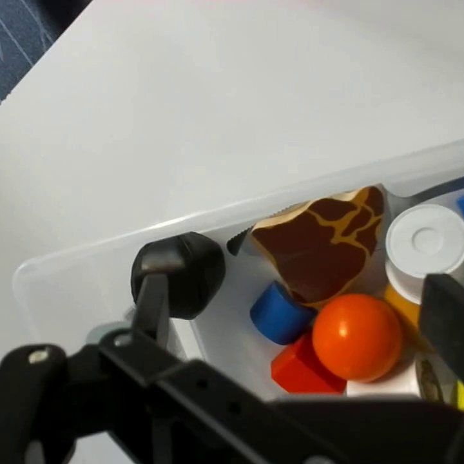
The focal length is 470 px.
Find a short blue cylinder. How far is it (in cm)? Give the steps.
Location: (278, 314)
Edges: (258, 299), (302, 333)
Size in the image = √((302 - 258)² + (333 - 299)²) = 56 px
Real size ≈ 3.5 cm
Depth = focal length × real size / size in the image = 470 × 3.5 / 56 = 29.4 cm
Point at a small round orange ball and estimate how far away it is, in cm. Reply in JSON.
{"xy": [357, 337], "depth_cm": 26.2}
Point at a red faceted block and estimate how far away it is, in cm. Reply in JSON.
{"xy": [302, 371], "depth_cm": 29.2}
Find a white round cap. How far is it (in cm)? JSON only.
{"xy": [432, 248], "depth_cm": 22.3}
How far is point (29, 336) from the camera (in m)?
0.420
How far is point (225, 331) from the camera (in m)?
0.340
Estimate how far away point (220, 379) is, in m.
0.094
